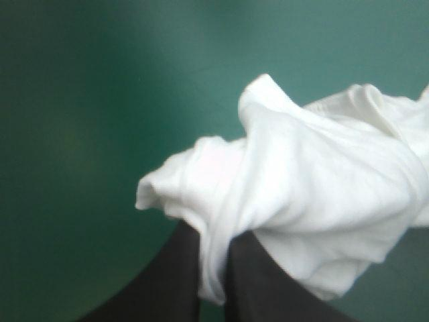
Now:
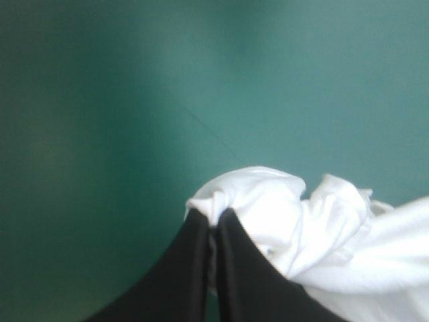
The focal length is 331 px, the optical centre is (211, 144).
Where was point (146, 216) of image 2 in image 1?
[105, 130]
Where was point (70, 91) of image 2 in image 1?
[29, 44]
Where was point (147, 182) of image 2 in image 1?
[103, 104]
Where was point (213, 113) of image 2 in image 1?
[153, 36]
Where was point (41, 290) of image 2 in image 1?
[29, 201]
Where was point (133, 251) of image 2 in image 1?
[97, 159]
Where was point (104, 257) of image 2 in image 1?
[75, 167]
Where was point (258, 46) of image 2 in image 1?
out of view
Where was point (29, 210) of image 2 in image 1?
[12, 145]
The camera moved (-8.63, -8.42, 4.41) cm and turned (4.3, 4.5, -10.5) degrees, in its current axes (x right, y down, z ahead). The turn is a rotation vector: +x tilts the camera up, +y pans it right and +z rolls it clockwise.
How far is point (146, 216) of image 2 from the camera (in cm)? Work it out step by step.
Match in image 1: (105, 130)
Lens distortion: small
With the camera's turn undone = (105, 130) rotated by (-4.3, -4.5, 10.5) degrees = (78, 133)
Shift in y = 133 - 216 = -83 px
Pixels from centre = 133 - 144 = -11 px
Depth = (focal length * move down - pixels from centre * move ahead) / shift = (331 * (-8.42) - (-11) * 4.41) / (-83) = (-2787.02 - (-48.51)) / (-83) = -2738.51 / (-83) = 33.0 cm
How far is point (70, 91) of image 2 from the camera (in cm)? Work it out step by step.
Match in image 1: (29, 44)
Lens distortion: small
With the camera's turn undone = (29, 44) rotated by (-4.3, -4.5, 10.5) degrees = (19, 32)
Shift in y = 32 - 91 = -59 px
Pixels from centre = 32 - 144 = -112 px
Depth = (focal length * move down - pixels from centre * move ahead) / shift = (331 * (-8.42) - (-112) * 4.41) / (-59) = (-2787.02 - (-493.92)) / (-59) = -2293.1 / (-59) = 38.9 cm
